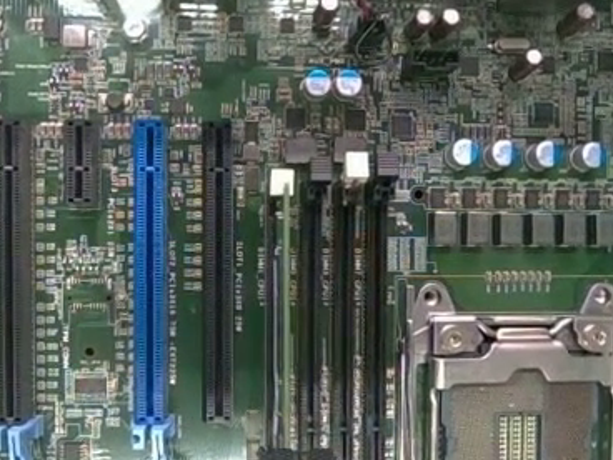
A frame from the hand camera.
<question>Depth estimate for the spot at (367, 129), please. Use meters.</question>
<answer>Its depth is about 0.209 meters.</answer>
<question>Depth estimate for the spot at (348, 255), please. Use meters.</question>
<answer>Its depth is about 0.205 meters.</answer>
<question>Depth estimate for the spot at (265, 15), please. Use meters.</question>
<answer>Its depth is about 0.207 meters.</answer>
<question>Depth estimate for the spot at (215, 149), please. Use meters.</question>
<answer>Its depth is about 0.195 meters.</answer>
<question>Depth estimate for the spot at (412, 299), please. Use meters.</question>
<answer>Its depth is about 0.207 meters.</answer>
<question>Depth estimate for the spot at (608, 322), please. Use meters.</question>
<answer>Its depth is about 0.212 meters.</answer>
